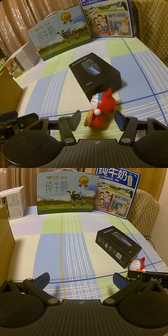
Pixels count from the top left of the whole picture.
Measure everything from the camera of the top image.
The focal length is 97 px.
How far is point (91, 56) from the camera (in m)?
0.244
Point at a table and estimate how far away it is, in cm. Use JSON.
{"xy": [156, 72], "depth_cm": 21.4}
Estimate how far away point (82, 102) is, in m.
0.215
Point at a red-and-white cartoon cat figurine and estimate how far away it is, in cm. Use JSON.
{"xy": [103, 111], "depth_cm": 14.6}
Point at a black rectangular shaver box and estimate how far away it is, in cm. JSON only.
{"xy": [96, 73], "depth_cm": 19.5}
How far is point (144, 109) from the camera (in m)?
0.167
